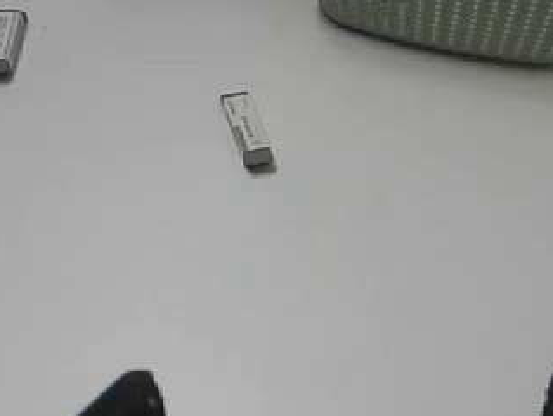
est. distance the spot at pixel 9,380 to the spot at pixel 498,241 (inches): 10
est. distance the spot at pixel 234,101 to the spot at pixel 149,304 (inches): 5
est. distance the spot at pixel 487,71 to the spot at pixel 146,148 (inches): 8
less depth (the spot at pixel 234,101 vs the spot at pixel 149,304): spot at pixel 149,304
